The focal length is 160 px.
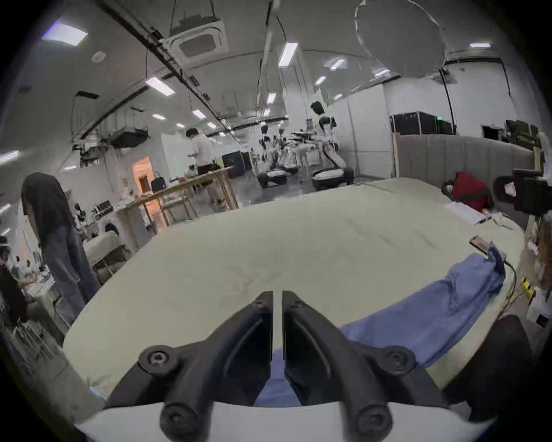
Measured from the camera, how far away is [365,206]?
2.349 ft

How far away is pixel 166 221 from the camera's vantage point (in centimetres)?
273.2

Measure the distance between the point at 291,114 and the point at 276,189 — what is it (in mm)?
3365

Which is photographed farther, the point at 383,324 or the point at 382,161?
the point at 382,161

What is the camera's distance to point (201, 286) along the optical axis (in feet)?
1.41

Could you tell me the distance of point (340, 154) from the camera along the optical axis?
3.54m

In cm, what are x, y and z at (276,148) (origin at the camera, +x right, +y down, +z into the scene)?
(0.3, -169.9, 354.4)

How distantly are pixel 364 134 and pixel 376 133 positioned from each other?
31.9 cm

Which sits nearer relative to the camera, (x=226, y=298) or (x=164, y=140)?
(x=226, y=298)

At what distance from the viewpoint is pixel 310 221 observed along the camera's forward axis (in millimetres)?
689

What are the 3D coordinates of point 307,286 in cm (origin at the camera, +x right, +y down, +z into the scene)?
(7.4, 15.3, 36.2)

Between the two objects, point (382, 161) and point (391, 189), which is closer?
point (391, 189)

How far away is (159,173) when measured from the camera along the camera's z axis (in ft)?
18.24

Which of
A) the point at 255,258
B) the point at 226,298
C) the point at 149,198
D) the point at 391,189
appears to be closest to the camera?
the point at 226,298

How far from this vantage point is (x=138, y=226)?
1.99 m

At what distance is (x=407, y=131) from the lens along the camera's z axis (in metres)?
2.71

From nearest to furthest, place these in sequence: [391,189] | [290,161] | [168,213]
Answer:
[391,189] → [168,213] → [290,161]

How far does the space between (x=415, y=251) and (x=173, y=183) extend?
92.36 inches

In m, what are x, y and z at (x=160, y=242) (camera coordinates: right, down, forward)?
(-0.736, 0.130, 0.866)

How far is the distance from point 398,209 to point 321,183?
1963 mm

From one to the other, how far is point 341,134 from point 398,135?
8.780 feet

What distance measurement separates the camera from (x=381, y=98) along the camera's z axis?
1805mm

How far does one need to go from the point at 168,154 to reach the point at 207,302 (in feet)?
24.49
